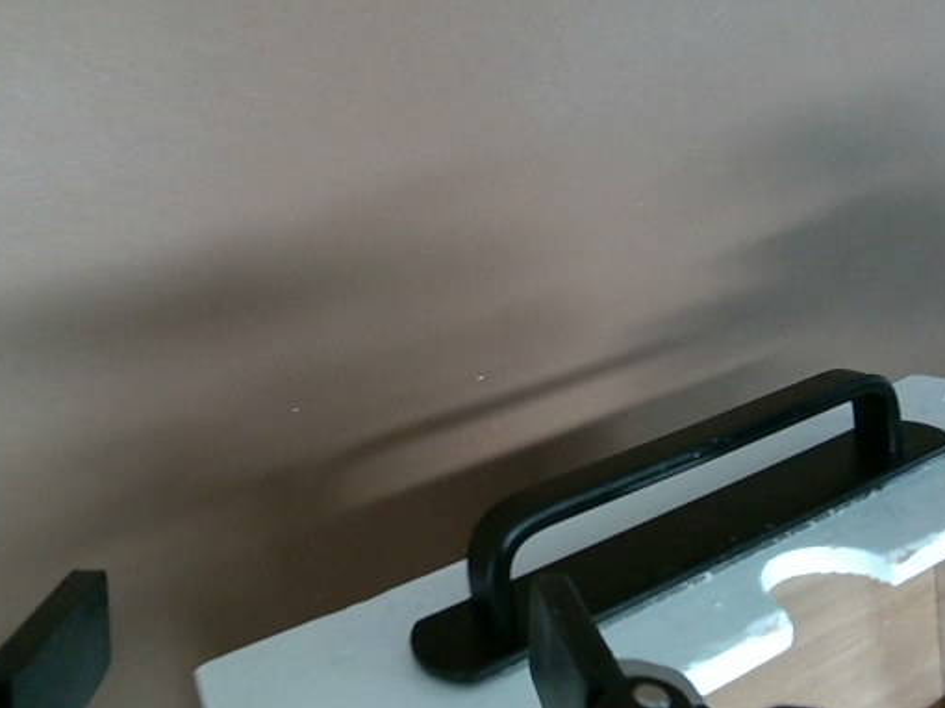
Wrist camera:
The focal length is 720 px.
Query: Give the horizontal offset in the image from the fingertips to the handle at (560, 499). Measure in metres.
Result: right by 0.066 metres
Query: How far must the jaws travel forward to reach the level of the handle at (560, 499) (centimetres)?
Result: roughly 4.3 centimetres
